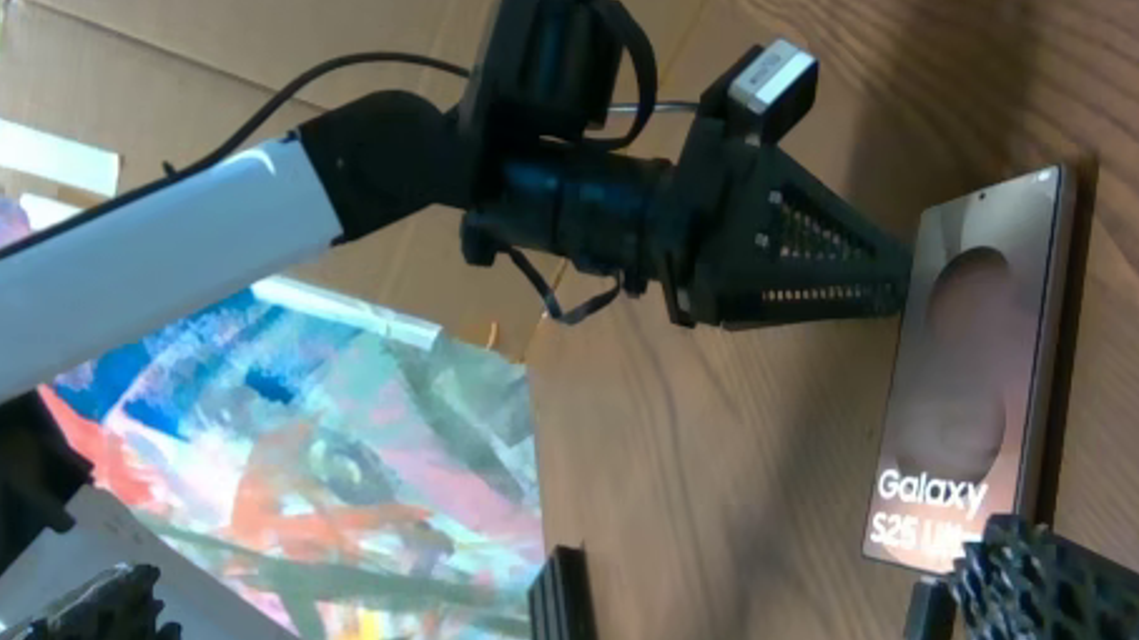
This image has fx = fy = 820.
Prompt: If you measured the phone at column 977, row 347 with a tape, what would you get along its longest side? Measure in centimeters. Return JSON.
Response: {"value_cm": 15.6}

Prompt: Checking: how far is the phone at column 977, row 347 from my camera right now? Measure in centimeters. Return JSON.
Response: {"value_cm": 31.7}

